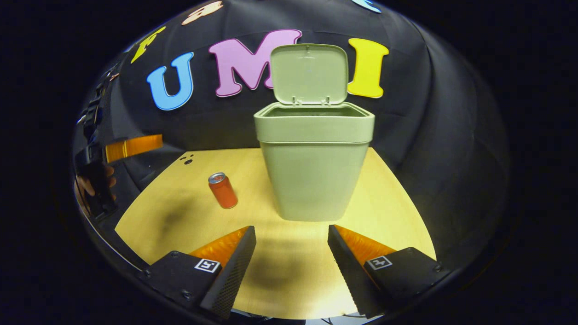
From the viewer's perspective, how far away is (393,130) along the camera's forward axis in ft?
1.783

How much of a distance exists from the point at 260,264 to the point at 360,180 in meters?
0.434

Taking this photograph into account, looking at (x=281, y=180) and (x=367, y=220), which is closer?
(x=281, y=180)

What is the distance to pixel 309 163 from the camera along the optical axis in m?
0.244

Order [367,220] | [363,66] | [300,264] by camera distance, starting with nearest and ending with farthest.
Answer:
[300,264], [367,220], [363,66]

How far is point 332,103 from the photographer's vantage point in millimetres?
344

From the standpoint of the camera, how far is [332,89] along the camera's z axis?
1.058 ft

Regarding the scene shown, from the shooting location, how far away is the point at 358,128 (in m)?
0.197

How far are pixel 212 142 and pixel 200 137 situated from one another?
78mm

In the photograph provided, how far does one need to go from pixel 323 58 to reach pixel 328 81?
0.075 meters

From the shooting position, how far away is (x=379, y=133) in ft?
1.890

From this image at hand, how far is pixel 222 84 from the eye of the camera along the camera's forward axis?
463 mm

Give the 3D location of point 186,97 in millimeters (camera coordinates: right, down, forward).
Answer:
(-458, -335, 479)

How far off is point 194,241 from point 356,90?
77.6cm

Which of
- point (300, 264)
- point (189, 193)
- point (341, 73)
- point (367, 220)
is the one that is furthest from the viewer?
point (189, 193)

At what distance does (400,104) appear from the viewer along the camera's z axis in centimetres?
44.7

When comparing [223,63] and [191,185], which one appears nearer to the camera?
[223,63]

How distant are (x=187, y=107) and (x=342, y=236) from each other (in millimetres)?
766

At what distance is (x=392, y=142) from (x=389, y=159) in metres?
0.117

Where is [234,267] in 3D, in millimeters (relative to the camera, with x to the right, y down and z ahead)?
(-36, 79, 69)

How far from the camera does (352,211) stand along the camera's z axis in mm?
369

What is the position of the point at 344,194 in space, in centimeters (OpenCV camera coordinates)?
(11.6, 7.6, 28.6)

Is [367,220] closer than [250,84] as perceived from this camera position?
Yes
